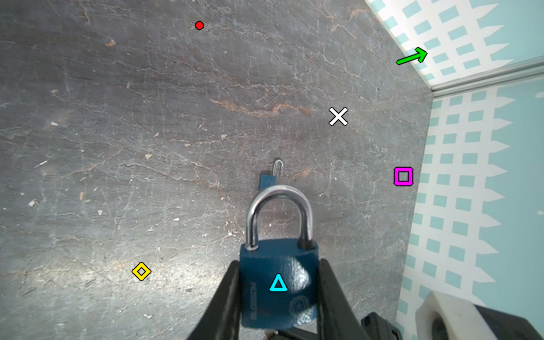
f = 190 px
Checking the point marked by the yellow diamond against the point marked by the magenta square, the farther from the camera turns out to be the point marked by the magenta square.
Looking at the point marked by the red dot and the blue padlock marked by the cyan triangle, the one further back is the point marked by the red dot.
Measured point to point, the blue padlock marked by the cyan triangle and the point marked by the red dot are 27.9 centimetres apart.
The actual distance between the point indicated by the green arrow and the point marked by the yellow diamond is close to 76.7 centimetres.
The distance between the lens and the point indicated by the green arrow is 53.2 centimetres.
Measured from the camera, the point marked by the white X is 37.3 centimetres away.
